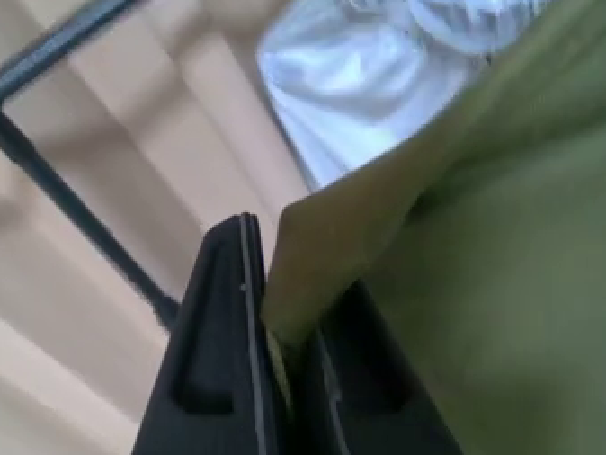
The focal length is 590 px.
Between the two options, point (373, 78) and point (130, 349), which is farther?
point (130, 349)

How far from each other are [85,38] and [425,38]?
0.302 meters

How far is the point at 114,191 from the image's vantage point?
704 mm

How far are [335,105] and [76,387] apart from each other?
52.8cm

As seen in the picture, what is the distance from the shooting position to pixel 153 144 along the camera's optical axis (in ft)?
2.398

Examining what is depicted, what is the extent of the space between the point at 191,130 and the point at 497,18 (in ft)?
1.170

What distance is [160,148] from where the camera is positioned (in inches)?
29.00

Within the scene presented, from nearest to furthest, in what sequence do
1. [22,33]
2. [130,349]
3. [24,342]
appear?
[22,33] → [24,342] → [130,349]

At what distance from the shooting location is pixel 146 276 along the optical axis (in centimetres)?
56.7

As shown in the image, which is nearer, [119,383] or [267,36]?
[267,36]

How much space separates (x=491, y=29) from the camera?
539mm

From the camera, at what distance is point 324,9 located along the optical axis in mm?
574

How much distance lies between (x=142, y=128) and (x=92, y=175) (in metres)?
0.087

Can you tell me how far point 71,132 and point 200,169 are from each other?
0.576 ft

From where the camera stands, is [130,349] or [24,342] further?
[130,349]

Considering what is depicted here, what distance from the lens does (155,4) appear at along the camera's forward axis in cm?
57.0

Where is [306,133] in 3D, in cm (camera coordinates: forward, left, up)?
(68.9, -0.1, 10.6)

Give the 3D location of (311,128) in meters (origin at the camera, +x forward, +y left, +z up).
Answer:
(0.683, -0.007, 0.111)

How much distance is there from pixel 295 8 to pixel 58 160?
30.4 cm

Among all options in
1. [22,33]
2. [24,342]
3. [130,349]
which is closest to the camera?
[22,33]

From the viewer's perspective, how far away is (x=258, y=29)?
0.648 metres

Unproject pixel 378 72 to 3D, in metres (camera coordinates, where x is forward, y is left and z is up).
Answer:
(0.599, -0.070, 0.150)

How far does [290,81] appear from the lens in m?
0.648
